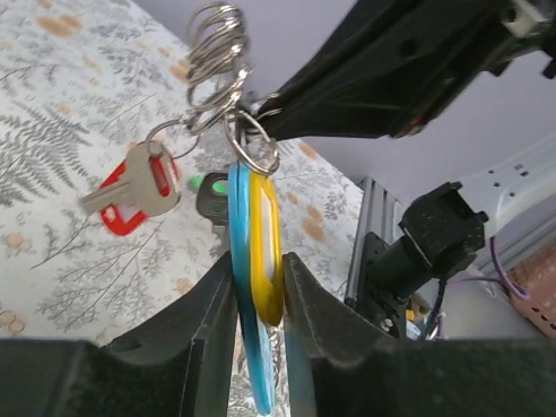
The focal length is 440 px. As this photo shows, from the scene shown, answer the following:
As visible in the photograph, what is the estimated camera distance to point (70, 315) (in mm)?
285

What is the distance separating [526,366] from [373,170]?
821mm

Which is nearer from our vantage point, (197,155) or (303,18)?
(197,155)

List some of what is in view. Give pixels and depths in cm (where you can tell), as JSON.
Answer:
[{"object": "blue tag", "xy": [248, 313], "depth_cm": 12.0}, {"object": "yellow tag", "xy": [267, 245], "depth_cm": 11.8}, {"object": "keyring", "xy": [250, 144]}]

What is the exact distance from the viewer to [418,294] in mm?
610

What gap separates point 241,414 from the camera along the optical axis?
12.37 inches

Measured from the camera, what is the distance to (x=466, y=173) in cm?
79.8

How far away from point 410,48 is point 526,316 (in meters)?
0.791

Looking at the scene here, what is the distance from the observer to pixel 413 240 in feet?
1.689

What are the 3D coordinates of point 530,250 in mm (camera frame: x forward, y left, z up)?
(818, -468, -77)

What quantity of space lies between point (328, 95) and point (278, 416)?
245mm

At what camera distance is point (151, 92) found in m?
0.557

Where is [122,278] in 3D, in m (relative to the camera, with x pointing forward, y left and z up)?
(0.330, 0.118, -0.053)

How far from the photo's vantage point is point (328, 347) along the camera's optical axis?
7.3cm

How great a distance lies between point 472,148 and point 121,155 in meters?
0.609

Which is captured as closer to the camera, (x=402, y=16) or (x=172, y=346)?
(x=172, y=346)

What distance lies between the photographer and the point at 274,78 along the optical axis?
787 mm

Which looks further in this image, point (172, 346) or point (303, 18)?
point (303, 18)
